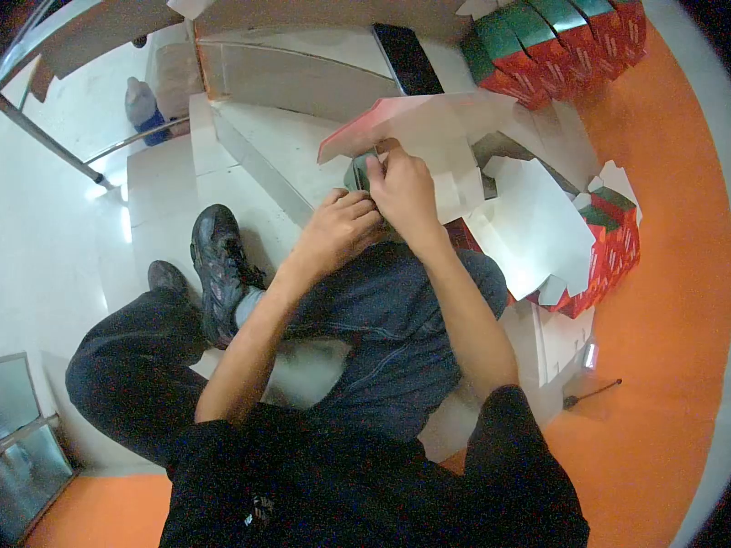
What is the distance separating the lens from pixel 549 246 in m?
0.43

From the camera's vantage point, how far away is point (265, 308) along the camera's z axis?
1.004 feet

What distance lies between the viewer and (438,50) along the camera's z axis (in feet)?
1.23

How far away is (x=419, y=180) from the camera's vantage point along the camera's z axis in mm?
290

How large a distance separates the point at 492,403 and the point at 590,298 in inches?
16.20

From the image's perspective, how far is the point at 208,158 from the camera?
50.8cm

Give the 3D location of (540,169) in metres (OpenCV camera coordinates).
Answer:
(0.294, -0.174, 0.378)

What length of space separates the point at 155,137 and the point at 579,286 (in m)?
1.39

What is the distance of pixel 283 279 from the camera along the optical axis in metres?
0.33

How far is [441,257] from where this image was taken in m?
0.29

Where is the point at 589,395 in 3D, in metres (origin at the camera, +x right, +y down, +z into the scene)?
(0.729, 0.381, 0.617)

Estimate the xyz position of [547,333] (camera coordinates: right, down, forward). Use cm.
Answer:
(47.4, 14.9, 60.2)

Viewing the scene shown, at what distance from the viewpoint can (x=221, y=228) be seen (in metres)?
0.43

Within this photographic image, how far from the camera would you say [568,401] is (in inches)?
25.01
